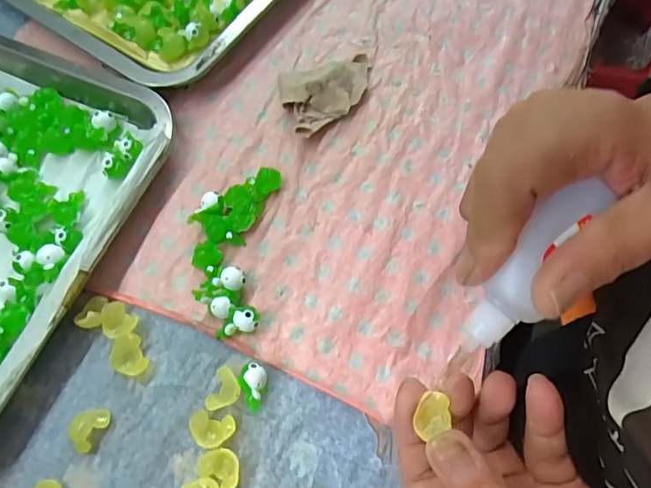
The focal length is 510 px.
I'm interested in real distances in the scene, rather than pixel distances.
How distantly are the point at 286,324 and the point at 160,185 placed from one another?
127mm

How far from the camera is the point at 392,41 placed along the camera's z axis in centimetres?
37.8

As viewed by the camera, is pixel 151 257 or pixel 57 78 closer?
pixel 151 257

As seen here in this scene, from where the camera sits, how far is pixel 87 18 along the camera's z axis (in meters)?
0.37

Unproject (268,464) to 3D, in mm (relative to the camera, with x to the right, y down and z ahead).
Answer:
(-30, 117, 274)

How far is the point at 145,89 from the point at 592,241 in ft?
0.94

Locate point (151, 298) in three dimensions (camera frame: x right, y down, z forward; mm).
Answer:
(-104, 32, 309)

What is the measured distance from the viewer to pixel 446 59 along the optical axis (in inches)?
14.64

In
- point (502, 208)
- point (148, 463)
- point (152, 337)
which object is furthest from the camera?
point (152, 337)

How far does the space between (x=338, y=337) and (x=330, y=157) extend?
12.3 cm

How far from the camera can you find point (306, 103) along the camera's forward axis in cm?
34.6

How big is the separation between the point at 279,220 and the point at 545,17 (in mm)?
250

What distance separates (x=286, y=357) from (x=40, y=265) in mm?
149

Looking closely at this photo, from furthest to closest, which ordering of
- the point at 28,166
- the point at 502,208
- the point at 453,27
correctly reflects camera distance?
the point at 453,27 → the point at 28,166 → the point at 502,208

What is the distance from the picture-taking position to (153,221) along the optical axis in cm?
33.2

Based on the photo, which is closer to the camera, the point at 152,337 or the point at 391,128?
the point at 152,337

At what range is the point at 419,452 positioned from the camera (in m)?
0.24

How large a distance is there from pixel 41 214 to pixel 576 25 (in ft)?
1.30

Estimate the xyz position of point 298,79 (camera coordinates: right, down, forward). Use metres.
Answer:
(-0.019, -0.114, 0.355)

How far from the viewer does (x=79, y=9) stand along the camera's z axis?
37.4 centimetres

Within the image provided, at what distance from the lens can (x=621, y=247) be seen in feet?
0.61

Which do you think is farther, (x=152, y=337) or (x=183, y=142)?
(x=183, y=142)

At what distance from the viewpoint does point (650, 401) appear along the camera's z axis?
9.84 inches
